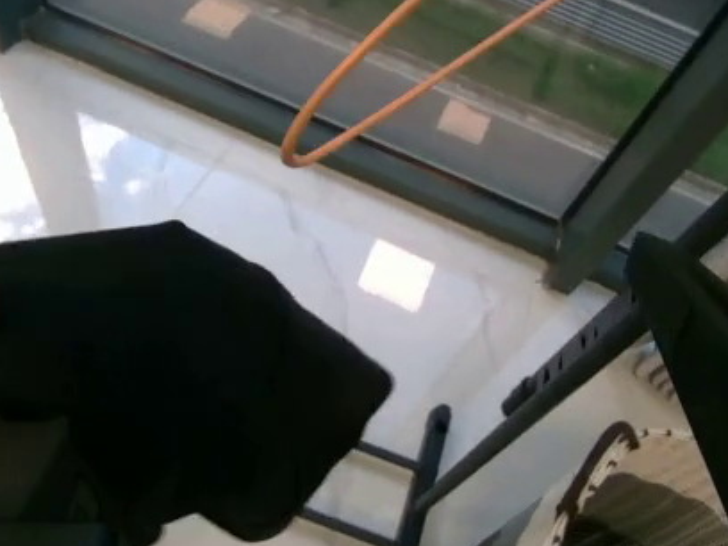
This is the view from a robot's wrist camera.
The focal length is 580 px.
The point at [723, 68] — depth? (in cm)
About 91.3 cm.
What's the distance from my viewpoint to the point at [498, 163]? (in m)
About 1.348 m from the camera.
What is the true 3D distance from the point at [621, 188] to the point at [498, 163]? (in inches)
It comes to 12.0 in.
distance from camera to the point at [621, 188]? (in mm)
About 1129 mm from the camera.
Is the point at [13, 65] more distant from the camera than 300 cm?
nope
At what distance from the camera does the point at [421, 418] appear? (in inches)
44.2 in from the camera.
